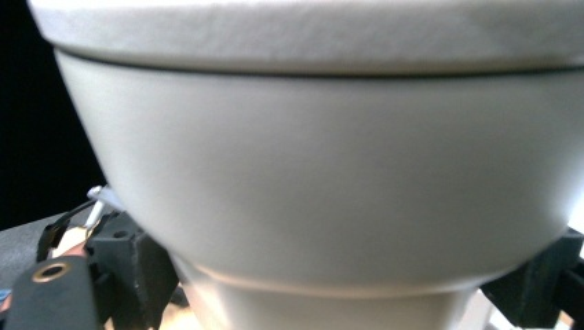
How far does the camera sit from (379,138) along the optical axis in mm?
42

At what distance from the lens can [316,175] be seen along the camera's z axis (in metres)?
0.04

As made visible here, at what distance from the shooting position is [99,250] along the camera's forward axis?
0.07 metres

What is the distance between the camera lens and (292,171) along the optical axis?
0.04m

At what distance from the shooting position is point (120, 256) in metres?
0.07

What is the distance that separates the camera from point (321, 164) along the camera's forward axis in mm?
44
